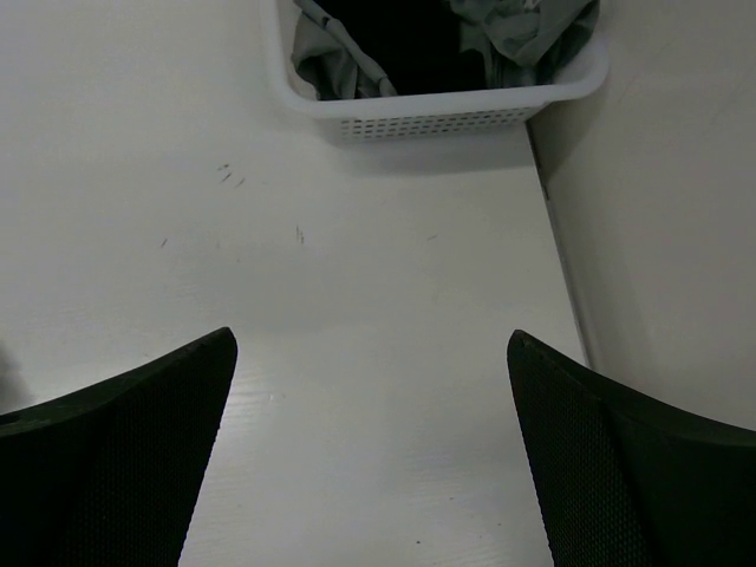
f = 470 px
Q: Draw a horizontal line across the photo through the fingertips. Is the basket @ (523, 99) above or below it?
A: The basket @ (523, 99) appears above the fingertips in the photo.
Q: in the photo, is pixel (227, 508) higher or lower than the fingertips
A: In the photo, pixel (227, 508) appears lower than the fingertips.
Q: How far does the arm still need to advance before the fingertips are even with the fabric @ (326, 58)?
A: 31.3 centimeters from the fingertips.
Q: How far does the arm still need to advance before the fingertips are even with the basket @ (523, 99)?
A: 25.1 centimeters from the fingertips.
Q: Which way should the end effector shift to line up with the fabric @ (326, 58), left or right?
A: Pretty sure it's left.
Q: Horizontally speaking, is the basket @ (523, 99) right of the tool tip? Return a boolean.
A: True
